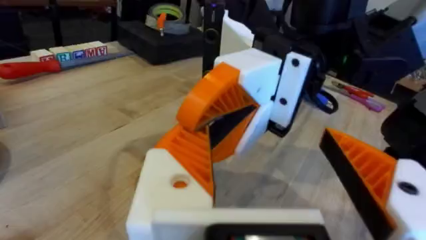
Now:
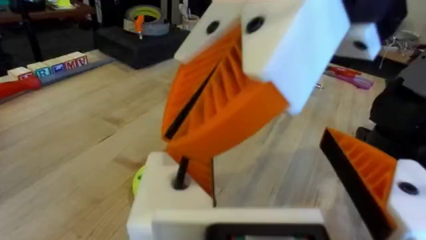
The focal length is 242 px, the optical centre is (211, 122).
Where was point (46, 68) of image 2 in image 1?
[67, 53]
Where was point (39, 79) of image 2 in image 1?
[59, 62]
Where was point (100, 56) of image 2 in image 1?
[119, 48]
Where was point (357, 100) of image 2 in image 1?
[368, 121]
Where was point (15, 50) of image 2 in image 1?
[33, 33]
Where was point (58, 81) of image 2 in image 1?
[77, 67]
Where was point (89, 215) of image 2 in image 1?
[96, 200]
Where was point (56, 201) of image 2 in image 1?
[66, 182]
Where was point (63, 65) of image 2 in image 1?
[84, 52]
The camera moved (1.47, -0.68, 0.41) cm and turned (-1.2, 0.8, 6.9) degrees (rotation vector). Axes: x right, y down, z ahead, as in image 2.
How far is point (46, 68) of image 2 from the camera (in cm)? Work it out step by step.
Match in image 1: (67, 53)
Lens distortion: small
With the camera's turn undone = (67, 53) rotated by (1.2, -0.8, -6.9) degrees = (54, 65)
Shift in x = 54 - 46 = 8 px, too small to triangulate
Depth by eye ≈ 52.2 cm
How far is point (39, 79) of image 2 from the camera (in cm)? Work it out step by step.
Match in image 1: (59, 62)
Lens distortion: small
With the camera's turn undone = (59, 62) rotated by (1.2, -0.8, -6.9) degrees = (47, 75)
Shift in x = 47 - 39 = 8 px, too small to triangulate
Depth by eye ≈ 50.5 cm
